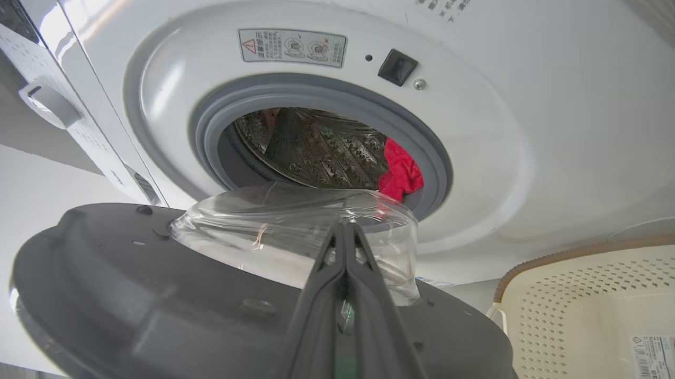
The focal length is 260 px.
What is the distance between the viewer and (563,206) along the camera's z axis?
278 mm

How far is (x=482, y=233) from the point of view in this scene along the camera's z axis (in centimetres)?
36.0

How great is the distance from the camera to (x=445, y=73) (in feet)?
0.634

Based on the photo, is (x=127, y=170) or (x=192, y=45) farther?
(x=127, y=170)

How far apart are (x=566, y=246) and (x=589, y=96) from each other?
27.5 cm

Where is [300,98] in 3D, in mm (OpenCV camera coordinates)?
(-32, -78, 228)

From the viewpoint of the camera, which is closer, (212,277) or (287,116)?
(212,277)

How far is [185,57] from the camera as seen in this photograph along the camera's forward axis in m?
0.212

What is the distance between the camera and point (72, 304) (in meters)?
0.120

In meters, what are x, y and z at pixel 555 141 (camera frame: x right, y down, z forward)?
(0.176, -0.039, 0.210)

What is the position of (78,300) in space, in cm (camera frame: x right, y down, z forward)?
(-13.1, 5.6, 12.2)

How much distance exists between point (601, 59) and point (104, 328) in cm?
30.2

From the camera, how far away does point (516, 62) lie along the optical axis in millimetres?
168

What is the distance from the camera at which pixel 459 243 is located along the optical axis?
15.77 inches

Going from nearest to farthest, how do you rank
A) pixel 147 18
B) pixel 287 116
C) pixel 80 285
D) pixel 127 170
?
1. pixel 80 285
2. pixel 147 18
3. pixel 127 170
4. pixel 287 116

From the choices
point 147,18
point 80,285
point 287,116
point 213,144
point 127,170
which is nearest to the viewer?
point 80,285

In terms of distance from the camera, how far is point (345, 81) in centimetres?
21.2

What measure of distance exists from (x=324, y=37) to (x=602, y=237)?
406mm

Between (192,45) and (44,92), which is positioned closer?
(192,45)

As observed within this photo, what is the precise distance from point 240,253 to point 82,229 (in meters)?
0.103

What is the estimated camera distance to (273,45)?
0.645 ft

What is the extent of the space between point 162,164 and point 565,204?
1.606ft

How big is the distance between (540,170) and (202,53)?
310 millimetres
